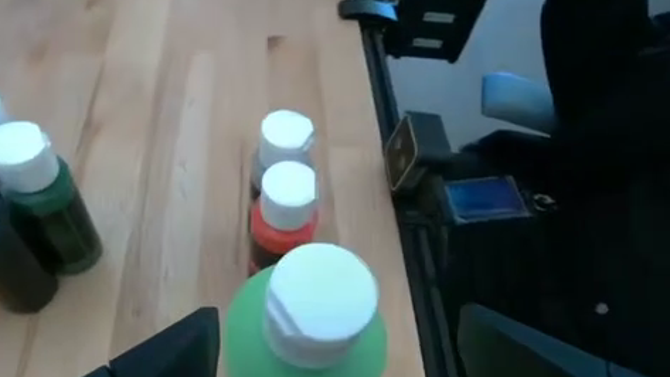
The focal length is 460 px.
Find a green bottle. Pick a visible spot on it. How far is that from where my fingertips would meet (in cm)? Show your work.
Where the fingertips would meet: pixel (336, 321), depth ≈ 11.0 cm
Green bottle: pixel (308, 336), depth ≈ 10.8 cm
Ahead = object depth − fingertip depth = 10.8 − 11.0 = -0.2 cm
Right of the fingertips ≈ -0.7 cm
Down from the fingertips ≈ 0.3 cm
Straight-line distance = √(ahead² + right² + down²) = √((-0.2)² + (-0.7)² + 0.3²) = 0.8 cm
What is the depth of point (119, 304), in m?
0.277
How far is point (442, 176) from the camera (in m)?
0.310
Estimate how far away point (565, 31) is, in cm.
49.6
